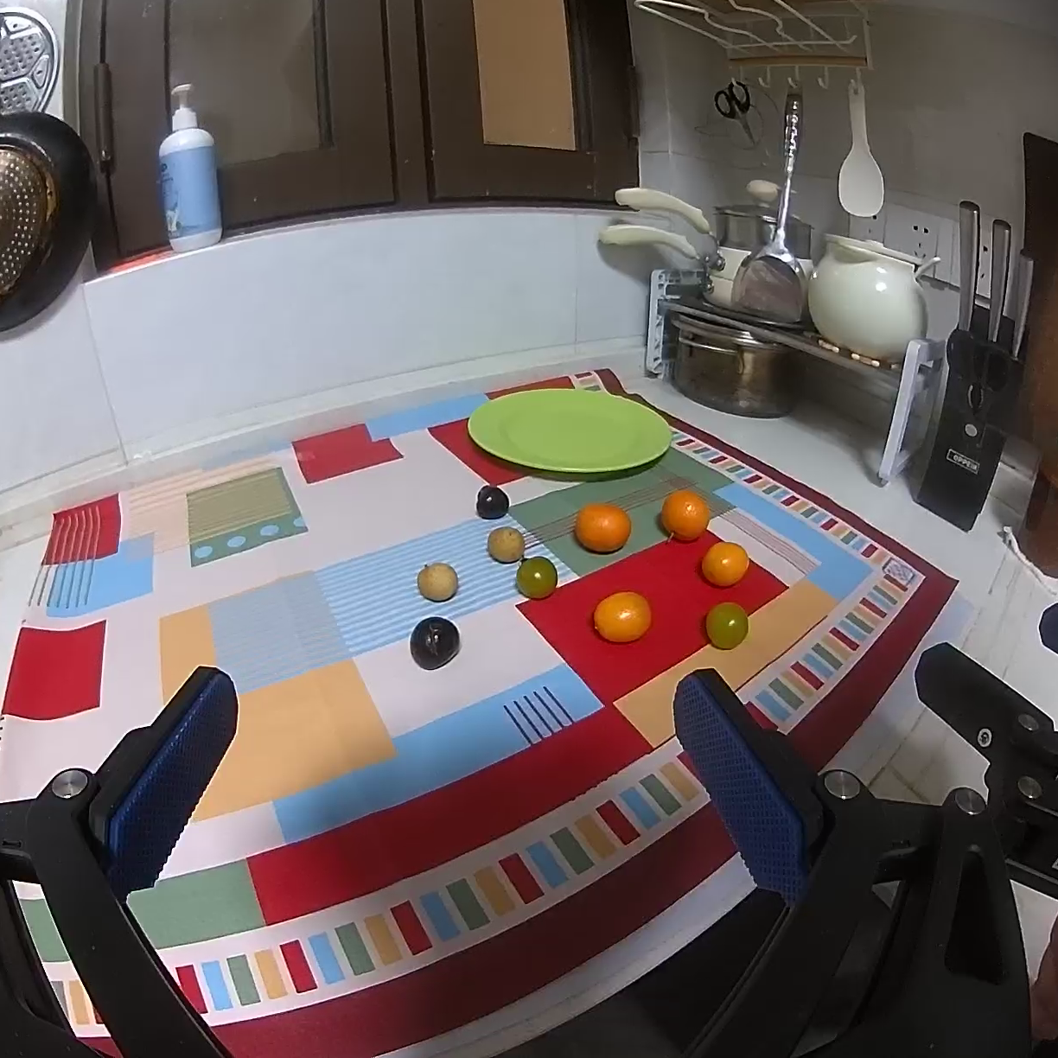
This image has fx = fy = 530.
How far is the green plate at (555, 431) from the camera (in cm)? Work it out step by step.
Physical size ≈ 22.1 cm
Edge pixels: (468, 431), (670, 431)
Apparent size = 670 − 468 = 202 px
Distance = focal length × physical size / apparent size = 530 × 22.1 / 202 = 58.0 cm
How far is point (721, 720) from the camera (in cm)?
8.4
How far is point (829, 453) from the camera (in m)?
0.535
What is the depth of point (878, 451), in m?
0.535
